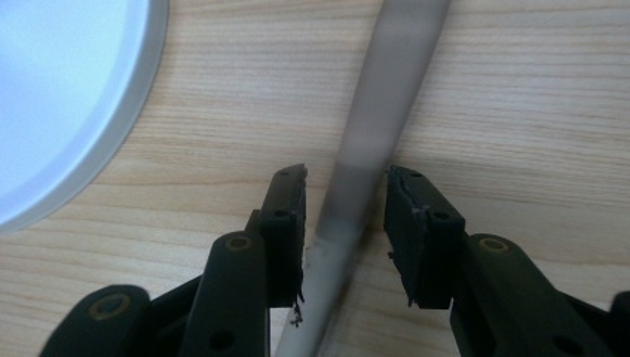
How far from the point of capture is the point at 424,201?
77 mm

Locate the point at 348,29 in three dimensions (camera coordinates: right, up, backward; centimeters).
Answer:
(1.4, 6.1, -13.2)

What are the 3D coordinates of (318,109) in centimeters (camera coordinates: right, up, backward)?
(0.2, 2.8, -13.1)

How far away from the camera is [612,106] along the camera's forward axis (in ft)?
0.369

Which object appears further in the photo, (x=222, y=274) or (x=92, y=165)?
(x=92, y=165)

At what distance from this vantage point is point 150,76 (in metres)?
0.143

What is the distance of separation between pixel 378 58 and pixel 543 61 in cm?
7.1

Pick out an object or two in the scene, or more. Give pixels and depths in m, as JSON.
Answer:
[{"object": "handle", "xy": [381, 109], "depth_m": 0.093}]

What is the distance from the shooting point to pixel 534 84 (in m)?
0.118

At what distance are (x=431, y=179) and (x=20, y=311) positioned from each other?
19.0 cm

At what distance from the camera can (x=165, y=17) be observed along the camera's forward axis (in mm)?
145

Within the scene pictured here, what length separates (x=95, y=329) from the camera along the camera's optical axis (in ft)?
0.163

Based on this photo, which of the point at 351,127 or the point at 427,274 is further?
the point at 351,127

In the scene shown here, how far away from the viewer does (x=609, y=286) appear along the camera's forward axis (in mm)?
108

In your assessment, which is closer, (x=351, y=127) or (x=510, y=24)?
(x=351, y=127)

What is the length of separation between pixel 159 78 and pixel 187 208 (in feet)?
0.201

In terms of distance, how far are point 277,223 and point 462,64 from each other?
9.8 cm

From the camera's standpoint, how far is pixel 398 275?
120 mm
